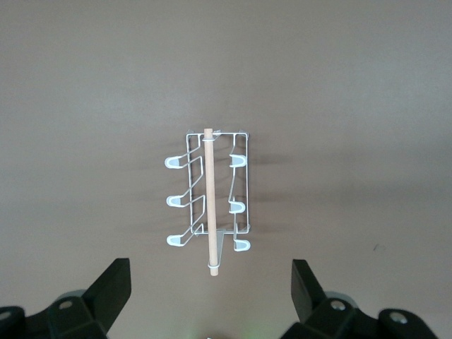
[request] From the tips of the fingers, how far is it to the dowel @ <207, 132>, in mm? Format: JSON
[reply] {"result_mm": 292}
